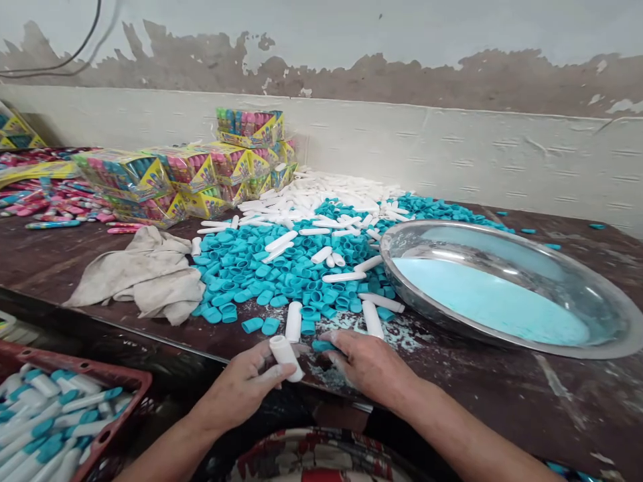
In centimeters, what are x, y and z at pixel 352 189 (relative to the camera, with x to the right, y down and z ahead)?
(11.6, -25.9, 81.4)

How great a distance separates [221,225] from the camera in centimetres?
56.8

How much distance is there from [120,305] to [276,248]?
1.000 ft

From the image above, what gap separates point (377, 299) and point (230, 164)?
575 millimetres

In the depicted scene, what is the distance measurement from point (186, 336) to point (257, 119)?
688 mm

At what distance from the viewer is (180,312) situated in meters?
0.316

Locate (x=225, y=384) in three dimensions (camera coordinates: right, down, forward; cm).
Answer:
(-9.9, 19.4, 20.5)

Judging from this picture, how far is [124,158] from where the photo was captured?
1.350ft

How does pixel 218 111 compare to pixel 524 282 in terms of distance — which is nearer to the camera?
pixel 524 282

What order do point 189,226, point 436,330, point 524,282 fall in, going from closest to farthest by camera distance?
1. point 436,330
2. point 524,282
3. point 189,226

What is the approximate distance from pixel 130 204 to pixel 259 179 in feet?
1.246

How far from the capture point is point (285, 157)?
803 mm

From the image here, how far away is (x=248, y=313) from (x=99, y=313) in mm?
251

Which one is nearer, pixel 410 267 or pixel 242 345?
pixel 242 345

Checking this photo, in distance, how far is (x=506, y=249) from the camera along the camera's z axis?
50.1 centimetres

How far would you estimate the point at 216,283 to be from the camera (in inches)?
14.78

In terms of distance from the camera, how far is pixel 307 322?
0.350m

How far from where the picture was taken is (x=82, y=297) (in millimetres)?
339

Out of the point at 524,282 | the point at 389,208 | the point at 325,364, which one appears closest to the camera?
the point at 325,364

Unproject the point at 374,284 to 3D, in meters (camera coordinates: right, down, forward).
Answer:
(0.108, 0.119, 0.447)

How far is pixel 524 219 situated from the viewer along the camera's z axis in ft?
2.880

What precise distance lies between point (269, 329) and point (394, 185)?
2.931 feet
